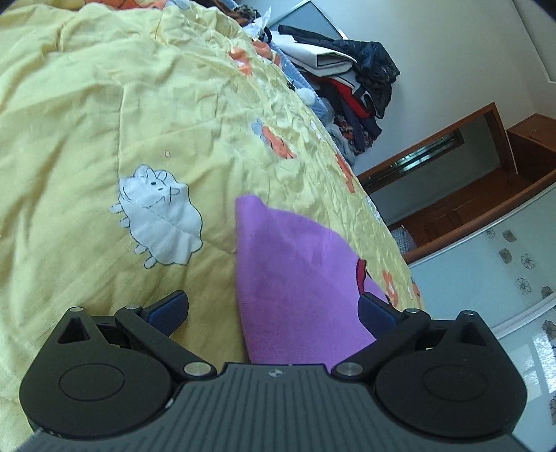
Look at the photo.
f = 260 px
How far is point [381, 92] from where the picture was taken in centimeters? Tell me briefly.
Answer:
The depth at point [381, 92] is 167.7 centimetres.
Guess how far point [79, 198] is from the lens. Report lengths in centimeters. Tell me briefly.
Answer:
The camera sees point [79, 198] at a depth of 10.7 centimetres.
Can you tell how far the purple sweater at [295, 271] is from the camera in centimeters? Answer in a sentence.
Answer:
From the lens, the purple sweater at [295, 271] is about 23.1 centimetres away.
